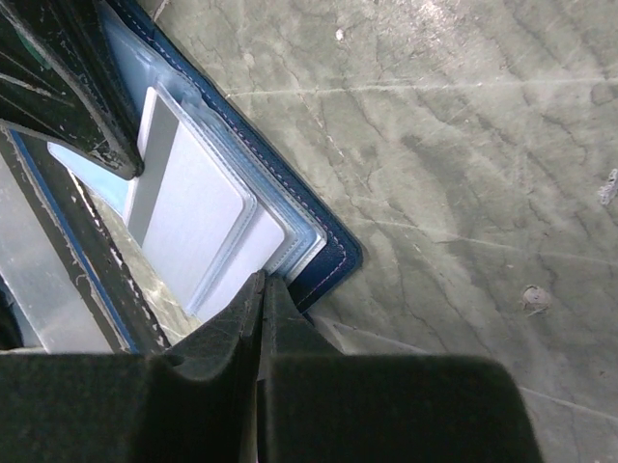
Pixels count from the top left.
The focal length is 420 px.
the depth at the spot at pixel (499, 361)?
11.0 centimeters
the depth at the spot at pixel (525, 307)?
9.9 centimeters
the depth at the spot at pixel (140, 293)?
25.8 centimeters
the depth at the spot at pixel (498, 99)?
8.4 centimeters
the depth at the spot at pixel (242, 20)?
11.5 centimeters
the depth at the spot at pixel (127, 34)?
13.9 centimeters
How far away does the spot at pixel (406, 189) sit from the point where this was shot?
10.6 centimeters
